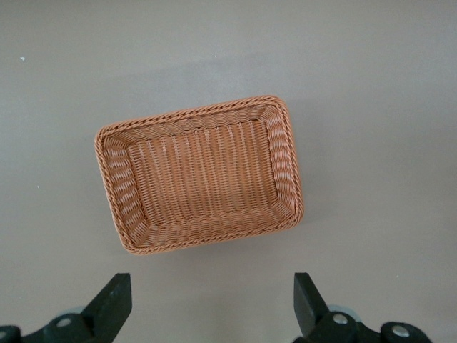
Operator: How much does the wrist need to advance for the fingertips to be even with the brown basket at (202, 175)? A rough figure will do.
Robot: Looks like 38 cm.
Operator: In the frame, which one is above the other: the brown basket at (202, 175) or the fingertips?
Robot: In the frame, the brown basket at (202, 175) is above the fingertips.
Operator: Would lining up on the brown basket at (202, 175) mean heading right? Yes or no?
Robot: No
